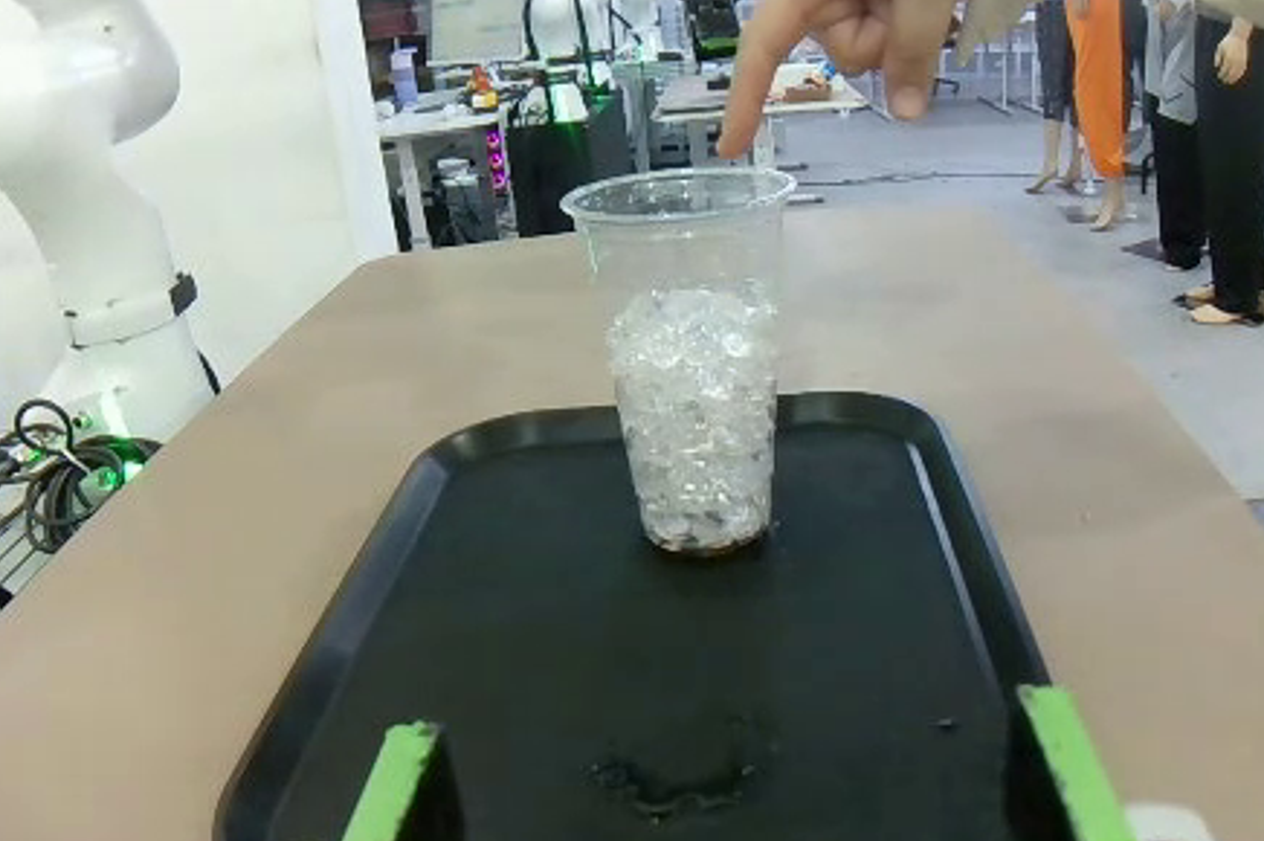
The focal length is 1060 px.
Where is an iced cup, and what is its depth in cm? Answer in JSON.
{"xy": [685, 239], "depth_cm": 35.6}
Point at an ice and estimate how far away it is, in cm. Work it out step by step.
Location: (691, 346)
Endpoints: (621, 417), (772, 417)
Apparent size = 772 - 621 = 151 px
Actual size ~ 5.7 cm
Distance = focal length * actual size / apparent size = 1060 * 5.7 / 151 = 40.0 cm
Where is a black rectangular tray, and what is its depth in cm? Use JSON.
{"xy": [737, 752], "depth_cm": 30.8}
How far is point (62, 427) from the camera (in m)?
0.803
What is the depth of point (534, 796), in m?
0.302
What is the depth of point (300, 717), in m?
0.340
